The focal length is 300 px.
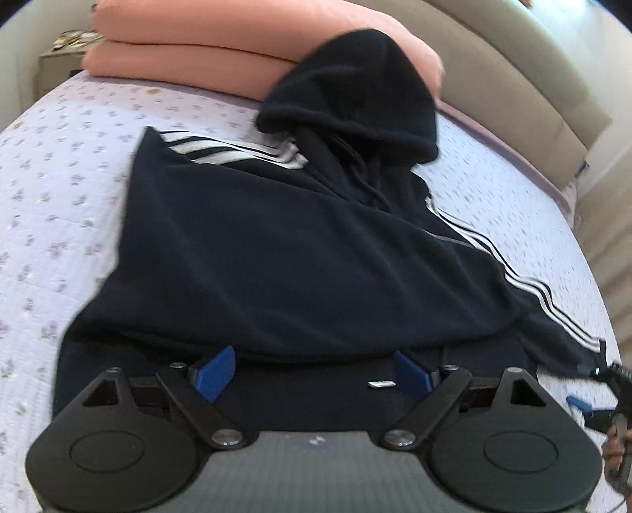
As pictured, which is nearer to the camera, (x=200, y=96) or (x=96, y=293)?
(x=96, y=293)

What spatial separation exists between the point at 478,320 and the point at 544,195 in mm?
1184

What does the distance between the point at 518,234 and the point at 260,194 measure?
22.66 inches

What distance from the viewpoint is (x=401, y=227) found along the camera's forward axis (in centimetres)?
33.1

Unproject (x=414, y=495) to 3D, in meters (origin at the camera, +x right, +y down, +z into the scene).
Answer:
(0.017, 0.040, 0.041)

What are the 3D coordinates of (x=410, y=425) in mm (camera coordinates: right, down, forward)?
(22, 36, 64)

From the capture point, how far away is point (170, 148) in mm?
246

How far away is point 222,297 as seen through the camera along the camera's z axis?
0.198 m

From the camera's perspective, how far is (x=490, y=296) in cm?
34.7

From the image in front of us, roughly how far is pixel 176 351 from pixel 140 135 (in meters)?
0.268

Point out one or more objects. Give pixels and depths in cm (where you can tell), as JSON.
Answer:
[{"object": "navy hoodie", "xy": [277, 245], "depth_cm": 25.3}, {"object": "padded beige headboard", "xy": [514, 67], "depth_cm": 71.2}, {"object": "bed", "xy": [59, 190]}, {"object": "cluttered bedside stand", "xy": [63, 47]}, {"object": "hood", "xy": [356, 95], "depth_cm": 33.2}]

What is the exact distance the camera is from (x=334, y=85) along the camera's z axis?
1.046 feet

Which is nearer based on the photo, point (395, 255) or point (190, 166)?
point (190, 166)

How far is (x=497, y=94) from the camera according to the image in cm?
79.8

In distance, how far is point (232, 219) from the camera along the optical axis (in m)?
0.247

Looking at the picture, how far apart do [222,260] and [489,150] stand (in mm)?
1075

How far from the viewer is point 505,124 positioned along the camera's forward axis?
2.888 feet

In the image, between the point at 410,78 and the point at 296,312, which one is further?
the point at 410,78
